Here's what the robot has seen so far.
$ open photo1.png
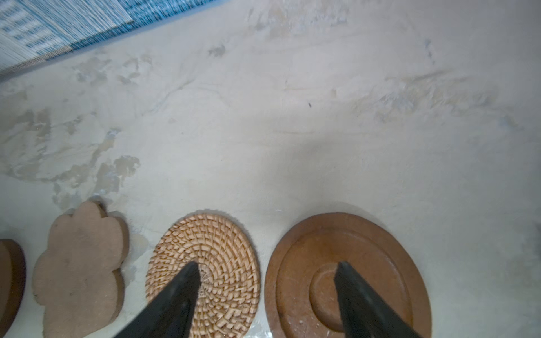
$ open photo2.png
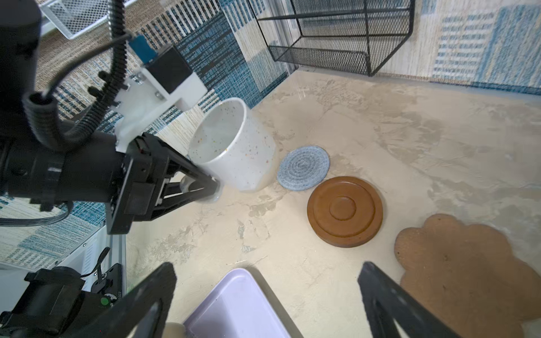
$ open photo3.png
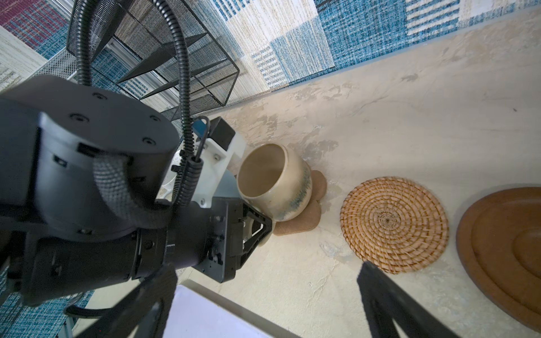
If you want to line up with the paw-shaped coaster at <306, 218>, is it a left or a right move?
right

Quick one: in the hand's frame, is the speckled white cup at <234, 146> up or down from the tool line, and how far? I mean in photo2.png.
up: 1.6 cm

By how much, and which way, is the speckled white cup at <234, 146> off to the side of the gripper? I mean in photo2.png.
left: 3.2 cm

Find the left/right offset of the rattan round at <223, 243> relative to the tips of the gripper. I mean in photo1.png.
left: 3.7 cm

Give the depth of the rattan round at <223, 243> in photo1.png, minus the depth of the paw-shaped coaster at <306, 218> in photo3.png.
-11.7 cm

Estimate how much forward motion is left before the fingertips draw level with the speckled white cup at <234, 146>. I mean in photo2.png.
12.2 cm

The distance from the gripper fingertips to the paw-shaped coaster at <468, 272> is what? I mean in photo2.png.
24.5 cm

